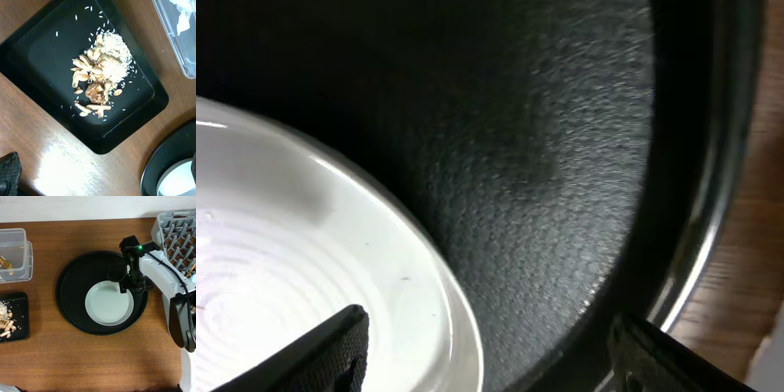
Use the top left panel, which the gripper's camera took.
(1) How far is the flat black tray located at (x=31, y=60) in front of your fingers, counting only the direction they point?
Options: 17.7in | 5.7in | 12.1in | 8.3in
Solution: 8.3in
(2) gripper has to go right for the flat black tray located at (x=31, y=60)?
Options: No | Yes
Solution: No
